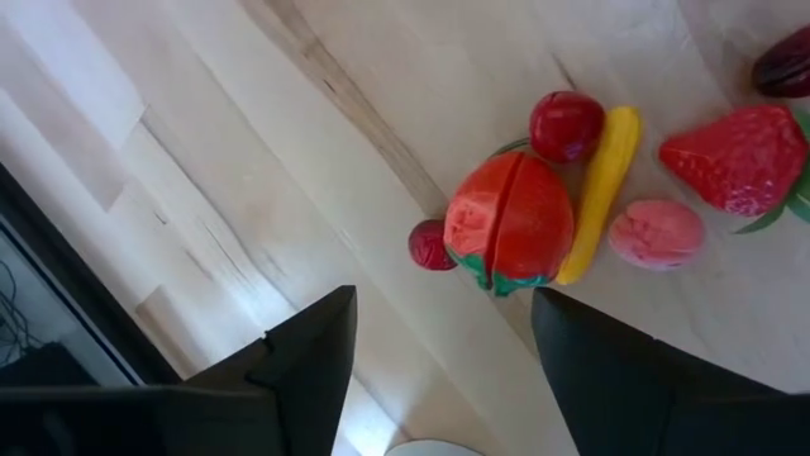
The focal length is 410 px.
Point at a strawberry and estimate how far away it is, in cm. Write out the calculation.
Pixel: (733, 155)
Opposite edges: (718, 118), (760, 214)
Apparent span = sqrt((760 - 718)**2 + (214 - 118)**2) = 105 px
True span ~ 3.0 cm
Depth = focal length * true span / apparent span = 410 * 3.0 / 105 = 11.7 cm
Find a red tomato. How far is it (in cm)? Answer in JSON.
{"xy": [509, 222], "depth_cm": 12.8}
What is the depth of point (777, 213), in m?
0.12
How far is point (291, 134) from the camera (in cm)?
18.9
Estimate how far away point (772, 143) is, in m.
0.11
